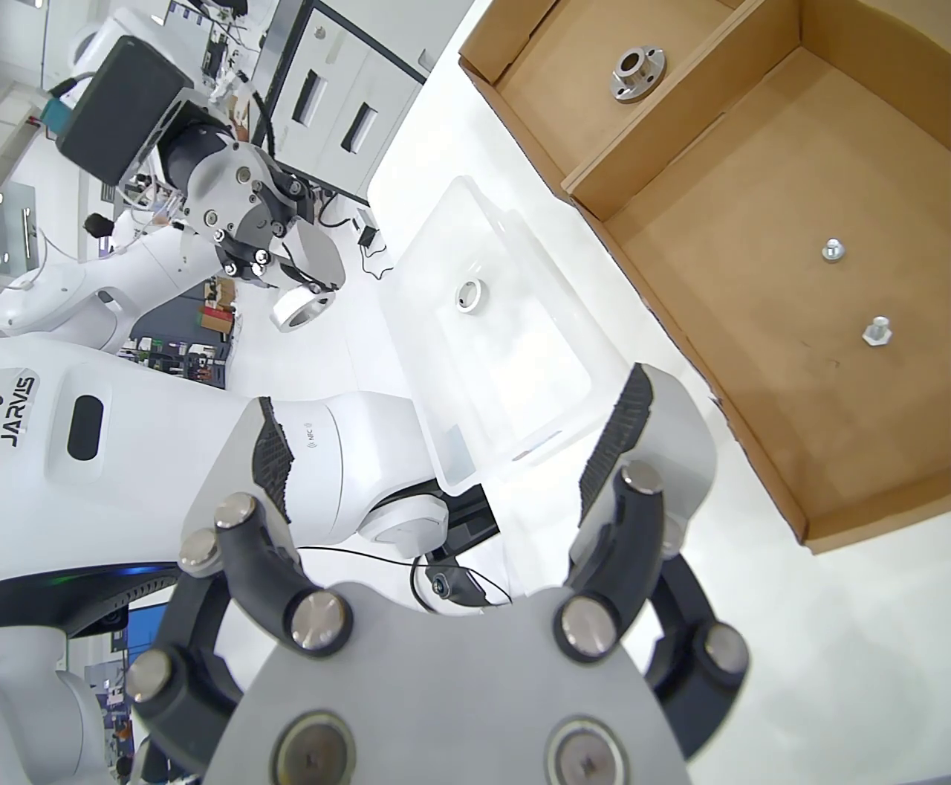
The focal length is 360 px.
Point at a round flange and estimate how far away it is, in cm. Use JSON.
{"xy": [637, 75], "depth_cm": 32.4}
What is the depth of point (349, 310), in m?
2.298
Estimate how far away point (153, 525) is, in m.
0.329
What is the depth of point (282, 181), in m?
0.242
